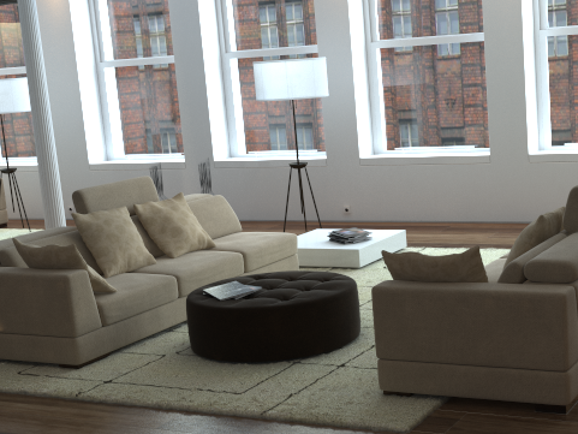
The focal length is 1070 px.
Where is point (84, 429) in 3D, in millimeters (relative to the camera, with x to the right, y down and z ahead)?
(-1000, 1050, 5350)

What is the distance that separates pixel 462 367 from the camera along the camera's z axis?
508 centimetres

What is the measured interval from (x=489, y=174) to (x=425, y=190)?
28.1 inches

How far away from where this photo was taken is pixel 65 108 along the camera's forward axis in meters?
13.0

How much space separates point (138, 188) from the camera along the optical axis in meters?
7.97

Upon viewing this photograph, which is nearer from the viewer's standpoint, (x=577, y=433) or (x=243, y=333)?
(x=577, y=433)

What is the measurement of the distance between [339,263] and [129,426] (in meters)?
3.63

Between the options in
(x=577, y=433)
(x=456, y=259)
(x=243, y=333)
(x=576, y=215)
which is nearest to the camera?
(x=577, y=433)

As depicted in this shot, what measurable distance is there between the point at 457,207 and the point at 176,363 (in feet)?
16.3

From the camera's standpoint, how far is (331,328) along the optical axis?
20.4 ft

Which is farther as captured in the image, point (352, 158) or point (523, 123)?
point (352, 158)

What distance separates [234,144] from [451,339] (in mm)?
7450

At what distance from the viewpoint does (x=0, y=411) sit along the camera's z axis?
19.0 feet

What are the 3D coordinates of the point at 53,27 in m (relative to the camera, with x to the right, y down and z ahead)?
(-2.73, -2.21, 12.91)

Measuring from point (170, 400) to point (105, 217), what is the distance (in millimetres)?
2117

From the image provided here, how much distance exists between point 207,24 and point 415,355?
293 inches

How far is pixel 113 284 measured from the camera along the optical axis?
6.96m

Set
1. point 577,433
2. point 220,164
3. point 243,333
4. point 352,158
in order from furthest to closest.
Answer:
point 220,164, point 352,158, point 243,333, point 577,433

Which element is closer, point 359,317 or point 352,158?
point 359,317

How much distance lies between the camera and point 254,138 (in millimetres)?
12134

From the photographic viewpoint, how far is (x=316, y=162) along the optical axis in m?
11.4

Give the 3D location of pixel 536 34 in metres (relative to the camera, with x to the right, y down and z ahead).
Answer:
(2.40, -1.78, 10.24)

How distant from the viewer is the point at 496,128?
33.7 ft
